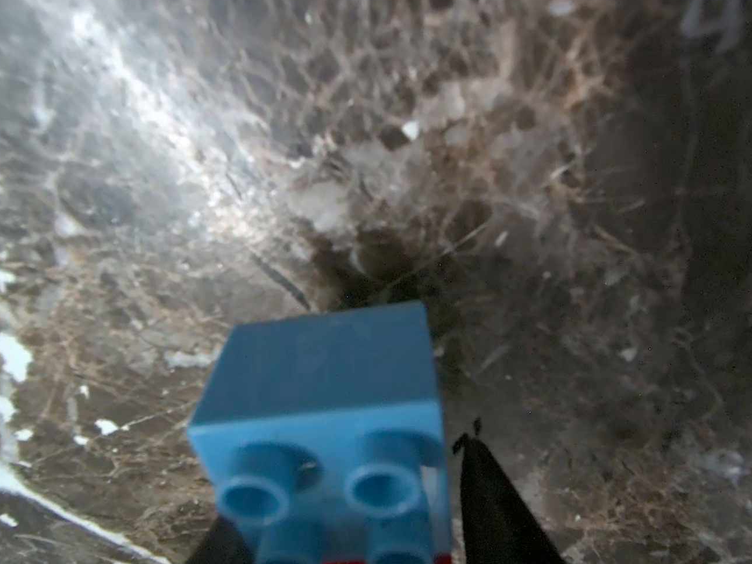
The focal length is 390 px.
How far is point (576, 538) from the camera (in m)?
0.132
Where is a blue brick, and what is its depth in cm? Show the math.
Location: (316, 424)
Edge pixels: (205, 468), (443, 436)
Size in the image = √((443 − 205)² + (468 − 436)²) = 240 px
Actual size ≈ 3.1 cm
Depth = focal length × actual size / size in the image = 390 × 3.1 / 240 = 5.0 cm
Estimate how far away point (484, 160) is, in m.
0.072
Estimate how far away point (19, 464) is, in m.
0.117
